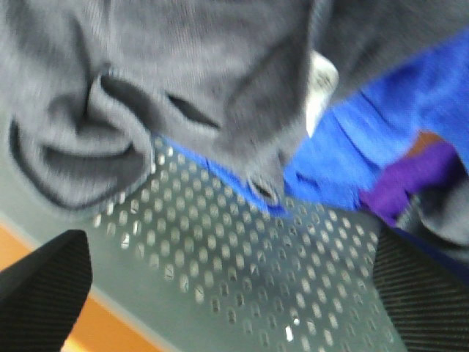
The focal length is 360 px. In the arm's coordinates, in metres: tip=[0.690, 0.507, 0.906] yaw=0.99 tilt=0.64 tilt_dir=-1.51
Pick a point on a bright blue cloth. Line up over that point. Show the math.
Bright blue cloth: at (366, 147)
Spot straight below the gripper: (332, 110)
Offset right in the image ≈ 0.021 m
Offset up in the image ≈ -0.019 m
Image right, in the arm's axes = (cos(yaw), sin(yaw)) = (cos(0.99), sin(0.99)) = (0.549, 0.836)
Image up, in the arm's axes = (-sin(yaw), cos(yaw)) = (-0.836, 0.549)
Move = offset right · image right + offset up · image up = 0.021 · (0.549, 0.836) + (-0.019) · (-0.836, 0.549) = (0.027, 0.007) m
Goal = tip + move = (0.690, 0.507) + (0.027, 0.007) = (0.717, 0.514) m
Distance to move = √(0.027² + 0.007²) = 0.028 m
Already lined up (within 0.02 m)? 0.028 ≥ 0.02, so no
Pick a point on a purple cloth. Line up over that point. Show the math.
Purple cloth: at (410, 180)
Spot straight below the gripper: (332, 110)
Offset right in the image ≈ 0.050 m
Offset up in the image ≈ -0.054 m
Image right, in the arm's axes = (cos(yaw), sin(yaw)) = (cos(0.99), sin(0.99)) = (0.549, 0.836)
Image up, in the arm's axes = (-sin(yaw), cos(yaw)) = (-0.836, 0.549)
Move = offset right · image right + offset up · image up = 0.050 · (0.549, 0.836) + (-0.054) · (-0.836, 0.549) = (0.073, 0.012) m
Goal = tip + move = (0.690, 0.507) + (0.073, 0.012) = (0.763, 0.519) m
Distance to move = √(0.073² + 0.012²) = 0.074 m
Already lined up (within 0.02 m)? 0.074 ≥ 0.02, so no
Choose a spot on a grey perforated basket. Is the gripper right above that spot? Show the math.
Grey perforated basket: at (242, 257)
Spot straight below the gripper: (332, 110)
Offset right in the image ≈ -0.022 m
Offset up in the image ≈ -0.086 m
Image right, in the arm's axes = (cos(yaw), sin(yaw)) = (cos(0.99), sin(0.99)) = (0.549, 0.836)
Image up, in the arm's axes = (-sin(yaw), cos(yaw)) = (-0.836, 0.549)
Move = offset right · image right + offset up · image up = -0.022 · (0.549, 0.836) + (-0.086) · (-0.836, 0.549) = (0.060, -0.066) m
Goal = tip + move = (0.690, 0.507) + (0.060, -0.066) = (0.750, 0.441) m
Distance to move = √(0.060² + (-0.066)²) = 0.089 m
Lined up (within 0.02 m)? 0.089 ≥ 0.02, so no
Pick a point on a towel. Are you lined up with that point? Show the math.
Towel: at (184, 81)
Spot straight below the gripper: (332, 110)
Offset right in the image ≈ -0.080 m
Offset up in the image ≈ 0.003 m
Image right, in the arm's axes = (cos(yaw), sin(yaw)) = (cos(0.99), sin(0.99)) = (0.549, 0.836)
Image up, in the arm's axes = (-sin(yaw), cos(yaw)) = (-0.836, 0.549)
Move = offset right · image right + offset up · image up = -0.080 · (0.549, 0.836) + 0.003 · (-0.836, 0.549) = (-0.046, -0.065) m
Goal = tip + move = (0.690, 0.507) + (-0.046, -0.065) = (0.644, 0.442) m
Distance to move = √((-0.046)² + (-0.065)²) = 0.080 m
Lined up (within 0.02 m)? 0.080 ≥ 0.02, so no
